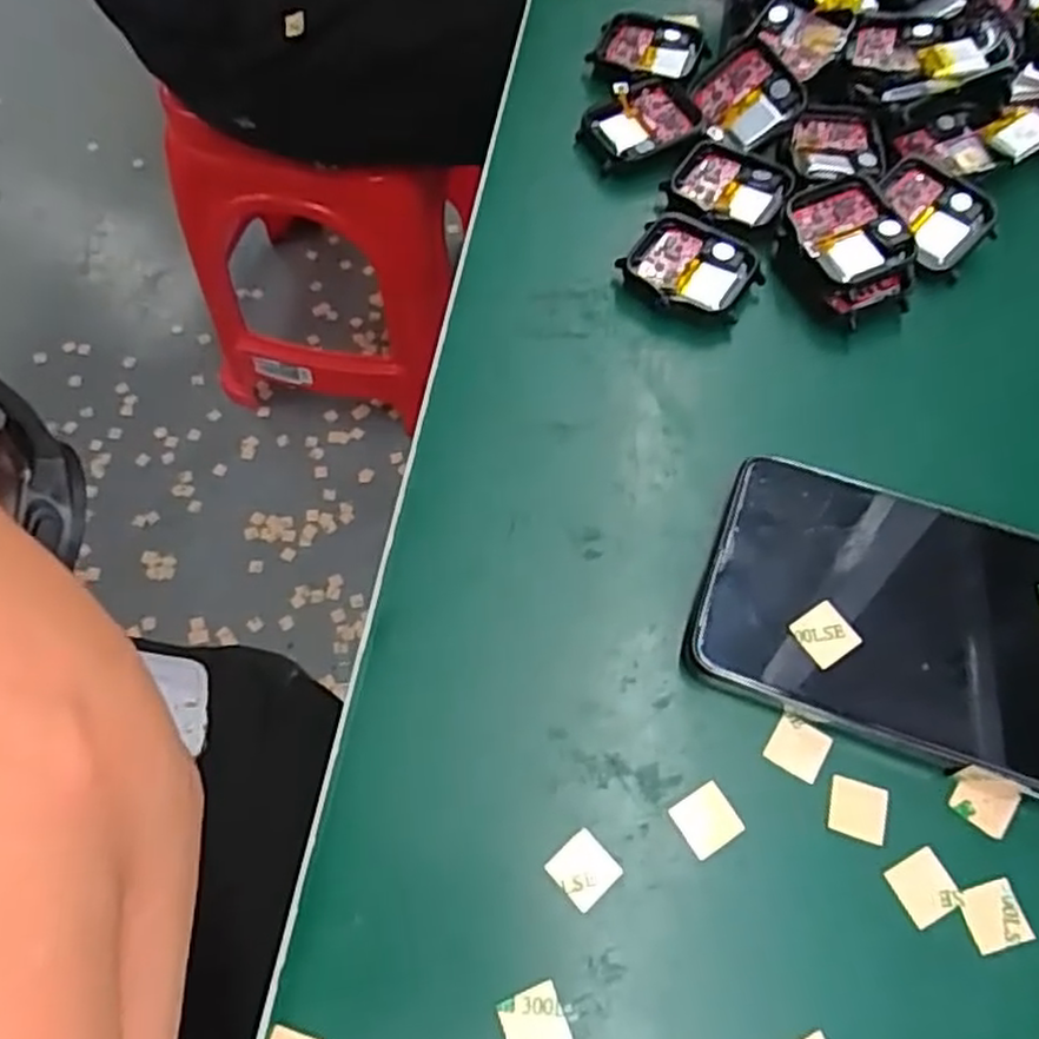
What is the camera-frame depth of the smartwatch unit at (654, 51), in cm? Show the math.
Edge pixels: (589, 51), (708, 55)
Physical span parallel to the image plane ≈ 5.2 cm
Apparent span = sqrt((708 - 589)^2 + (55 - 51)^2) = 119 px
Focal length ≈ 830 px
Distance = focal length * physical span / apparent span = 830 * 5.2 / 119 = 36.3 cm
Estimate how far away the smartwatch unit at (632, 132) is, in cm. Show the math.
Edge pixels: (577, 142), (686, 95)
Physical span parallel to the image plane ≈ 4.9 cm
Apparent span = sqrt((686 - 577)^2 + (142 - 95)^2) = 119 px
Distance = focal length * physical span / apparent span = 830 * 4.9 / 119 = 34.2 cm
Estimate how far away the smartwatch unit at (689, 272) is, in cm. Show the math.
Edge pixels: (645, 225), (748, 292)
Physical span parallel to the image plane ≈ 4.6 cm
Apparent span = sqrt((748 - 645)^2 + (292 - 225)^2) = 123 px
Distance = focal length * physical span / apparent span = 830 * 4.6 / 123 = 31.0 cm
